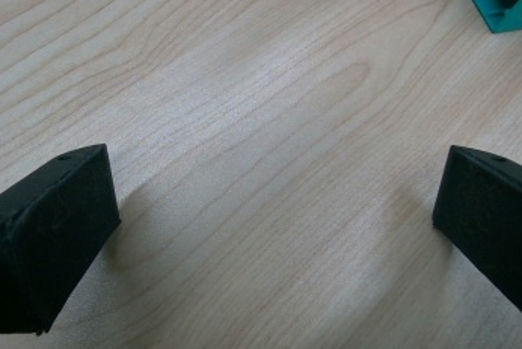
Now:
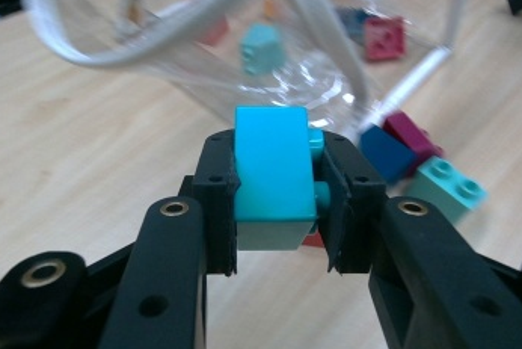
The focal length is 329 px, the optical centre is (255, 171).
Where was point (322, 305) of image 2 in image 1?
[288, 6]
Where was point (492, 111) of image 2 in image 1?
out of view
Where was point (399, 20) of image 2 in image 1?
out of view
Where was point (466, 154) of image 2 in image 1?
out of view
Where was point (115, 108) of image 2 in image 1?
out of view
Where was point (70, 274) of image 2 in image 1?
on the gripper
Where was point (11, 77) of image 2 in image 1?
out of view
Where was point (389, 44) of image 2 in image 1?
out of view
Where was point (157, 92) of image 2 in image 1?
out of view
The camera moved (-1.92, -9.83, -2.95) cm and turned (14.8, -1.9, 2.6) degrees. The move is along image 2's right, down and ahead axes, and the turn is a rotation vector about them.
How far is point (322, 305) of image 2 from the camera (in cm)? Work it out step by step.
Same point in image 1: (288, 6)
Lens distortion: small
With the camera's turn undone = (288, 6) rotated by (-14.8, 1.9, -2.6) degrees = (291, 100)
Shift in y = 100 − 305 = -205 px
Pixels from centre = 100 − 171 = -71 px
Depth = (focal length × move down − pixels from centre × move ahead) / shift = (329 × (-9.83) − (-71) × (-2.95)) / (-205) = (-3234.07 − 209.45) / (-205) = -3443.52 / (-205) = 16.8 cm
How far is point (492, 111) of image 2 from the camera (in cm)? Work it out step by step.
Same point in image 1: out of view, so can't triangulate
Depth ≈ 24.5 cm
